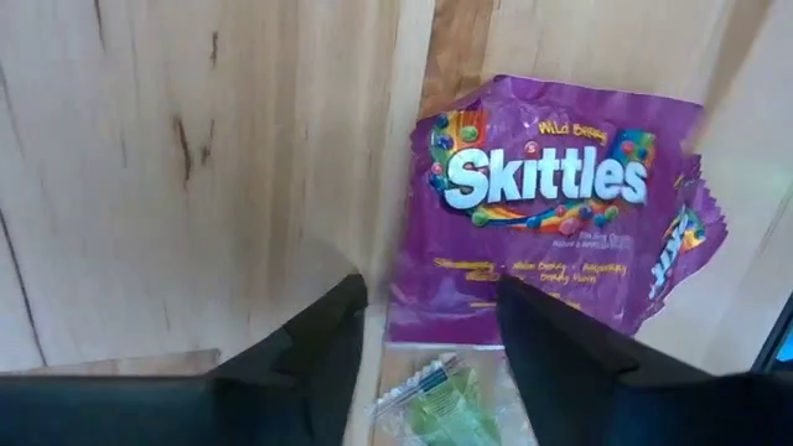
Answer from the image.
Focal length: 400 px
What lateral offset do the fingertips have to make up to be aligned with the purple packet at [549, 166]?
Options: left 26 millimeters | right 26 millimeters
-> right 26 millimeters
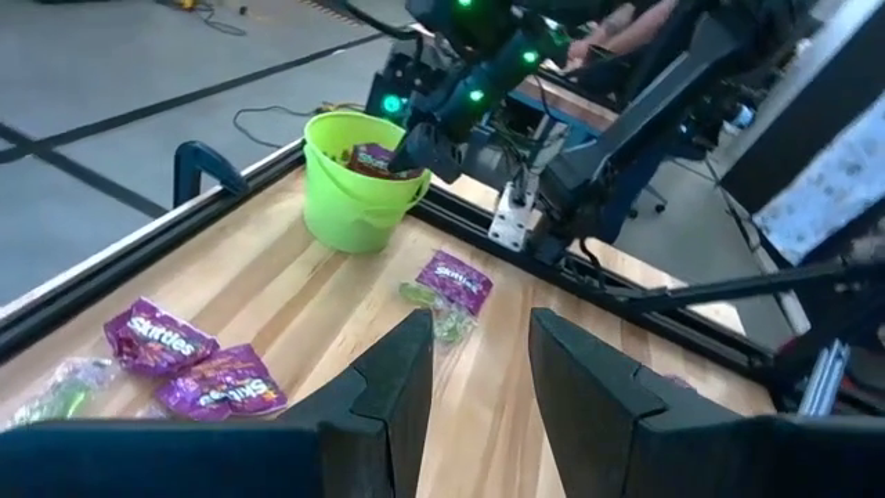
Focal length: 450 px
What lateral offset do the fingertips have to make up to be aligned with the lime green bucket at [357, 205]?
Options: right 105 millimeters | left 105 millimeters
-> left 105 millimeters
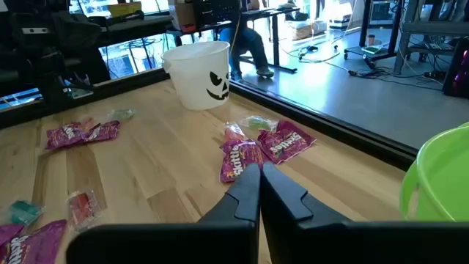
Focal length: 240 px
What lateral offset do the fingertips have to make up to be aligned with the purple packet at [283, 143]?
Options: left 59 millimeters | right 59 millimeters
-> right 59 millimeters
